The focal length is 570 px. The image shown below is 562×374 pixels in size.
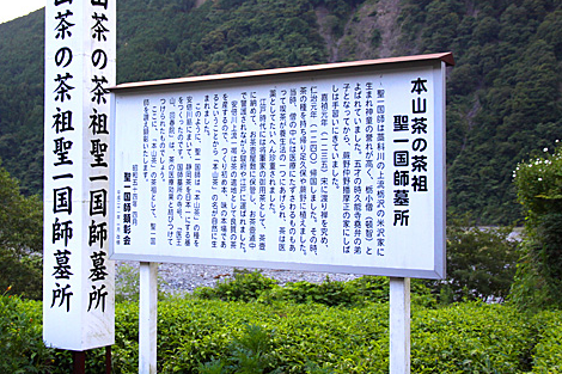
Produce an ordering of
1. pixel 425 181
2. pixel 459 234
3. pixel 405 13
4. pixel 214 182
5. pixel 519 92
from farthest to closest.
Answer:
pixel 405 13 > pixel 519 92 > pixel 459 234 > pixel 214 182 > pixel 425 181

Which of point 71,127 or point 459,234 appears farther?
point 459,234

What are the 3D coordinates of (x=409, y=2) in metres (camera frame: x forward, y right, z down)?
(46.72, 10.58, -15.16)

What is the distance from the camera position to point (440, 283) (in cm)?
1177

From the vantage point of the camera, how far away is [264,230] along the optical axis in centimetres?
381

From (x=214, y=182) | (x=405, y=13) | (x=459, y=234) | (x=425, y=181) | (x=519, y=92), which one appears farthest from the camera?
(x=405, y=13)

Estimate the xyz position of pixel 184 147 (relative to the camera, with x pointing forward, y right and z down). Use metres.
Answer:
(4.14, -0.70, -0.29)

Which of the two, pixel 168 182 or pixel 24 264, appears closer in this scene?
pixel 168 182

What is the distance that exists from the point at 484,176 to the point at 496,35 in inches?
501

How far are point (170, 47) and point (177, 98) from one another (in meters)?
44.3

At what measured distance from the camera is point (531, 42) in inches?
1538

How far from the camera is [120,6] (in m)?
52.0

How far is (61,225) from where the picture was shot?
423 cm

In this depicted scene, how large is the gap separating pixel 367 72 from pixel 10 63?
167 ft

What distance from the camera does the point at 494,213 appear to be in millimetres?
32414

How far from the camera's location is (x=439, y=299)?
11547 mm

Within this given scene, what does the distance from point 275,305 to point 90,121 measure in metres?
3.61

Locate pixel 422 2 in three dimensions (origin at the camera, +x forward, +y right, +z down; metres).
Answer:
(46.34, 11.57, -15.04)

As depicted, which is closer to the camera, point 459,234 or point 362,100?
point 362,100

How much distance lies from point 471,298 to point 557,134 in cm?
2674

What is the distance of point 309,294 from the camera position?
836cm

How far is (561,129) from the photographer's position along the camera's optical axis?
34.3 meters

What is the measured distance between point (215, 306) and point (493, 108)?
1376 inches
